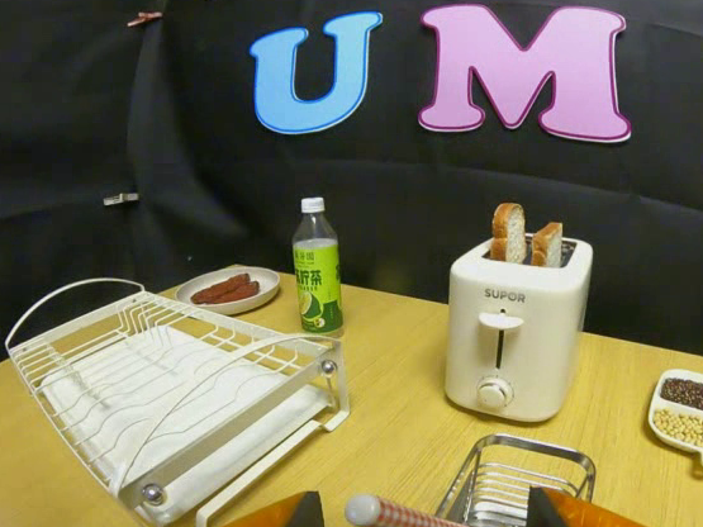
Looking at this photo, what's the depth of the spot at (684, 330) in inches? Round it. Approx. 21 in
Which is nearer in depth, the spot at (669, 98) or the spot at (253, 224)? The spot at (669, 98)
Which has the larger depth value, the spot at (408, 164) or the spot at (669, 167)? The spot at (408, 164)
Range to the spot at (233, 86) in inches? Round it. Approx. 34 in
